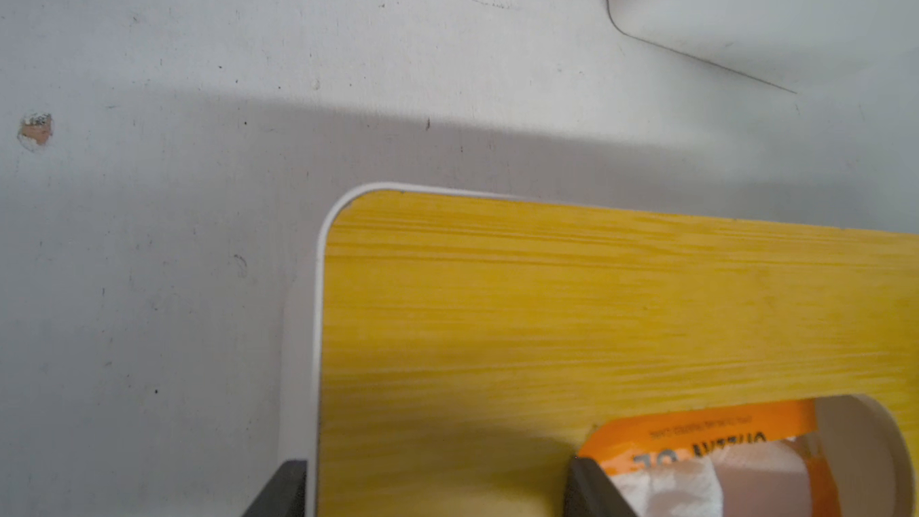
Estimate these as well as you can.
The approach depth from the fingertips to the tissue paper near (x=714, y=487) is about 1.2 cm.
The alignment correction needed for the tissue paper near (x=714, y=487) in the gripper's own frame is 7.5 cm to the right and 2.2 cm down.
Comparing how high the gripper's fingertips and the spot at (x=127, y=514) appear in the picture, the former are higher.
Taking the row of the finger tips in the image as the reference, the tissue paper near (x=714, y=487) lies below it.
